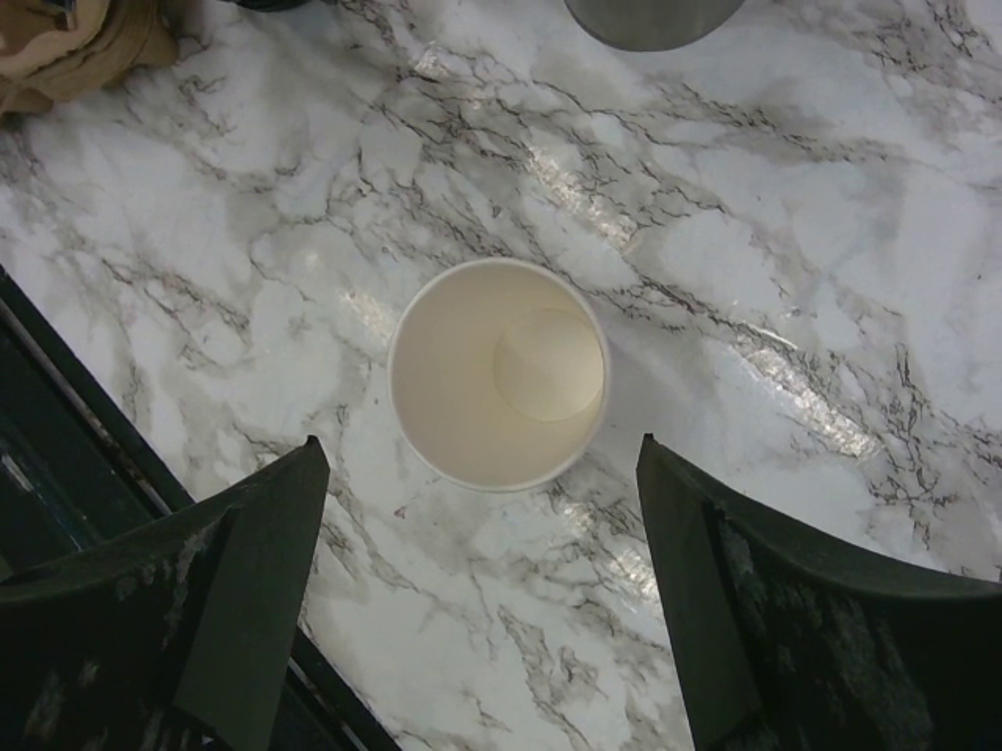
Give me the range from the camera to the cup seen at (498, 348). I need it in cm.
About 35 centimetres
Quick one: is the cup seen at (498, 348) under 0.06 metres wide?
Nope
